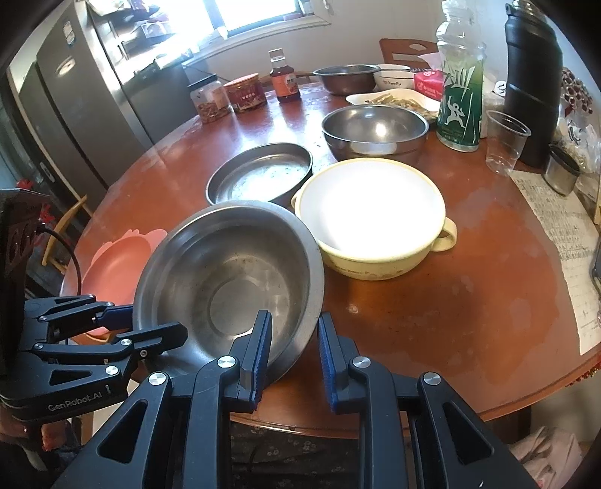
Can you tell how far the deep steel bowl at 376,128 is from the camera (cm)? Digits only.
23

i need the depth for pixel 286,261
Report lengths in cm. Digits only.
17

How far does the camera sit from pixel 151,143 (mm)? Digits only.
863

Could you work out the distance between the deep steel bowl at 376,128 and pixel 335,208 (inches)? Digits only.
6

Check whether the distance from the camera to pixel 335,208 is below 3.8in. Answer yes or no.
No

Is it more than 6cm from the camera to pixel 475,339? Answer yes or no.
Yes

